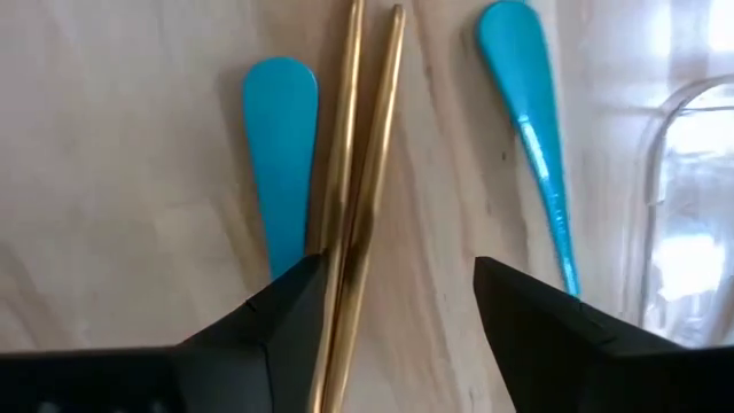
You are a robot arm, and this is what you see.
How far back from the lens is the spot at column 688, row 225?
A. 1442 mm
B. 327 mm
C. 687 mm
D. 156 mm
D. 156 mm
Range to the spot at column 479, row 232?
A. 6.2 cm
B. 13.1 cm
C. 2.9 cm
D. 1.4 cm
B. 13.1 cm
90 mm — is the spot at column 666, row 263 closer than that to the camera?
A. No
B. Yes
A. No
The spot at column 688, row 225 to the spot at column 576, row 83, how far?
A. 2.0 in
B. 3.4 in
B. 3.4 in
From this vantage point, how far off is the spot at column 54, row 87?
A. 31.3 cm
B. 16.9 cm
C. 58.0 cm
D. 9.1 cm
D. 9.1 cm
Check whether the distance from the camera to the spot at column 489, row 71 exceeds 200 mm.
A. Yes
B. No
B. No
